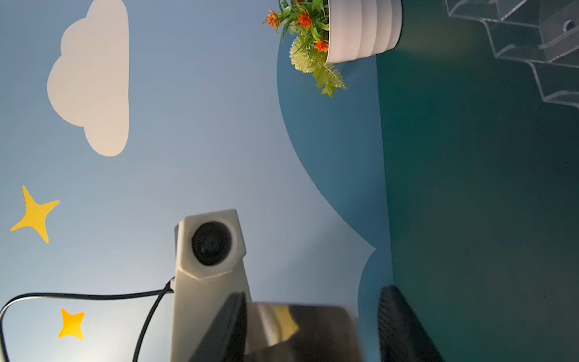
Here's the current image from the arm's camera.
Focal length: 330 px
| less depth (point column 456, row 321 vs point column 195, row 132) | Point column 456, row 321 |
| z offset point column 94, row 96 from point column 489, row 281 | 0.33 metres |
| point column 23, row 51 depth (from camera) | 0.66 metres |
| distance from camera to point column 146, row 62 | 0.67 metres |
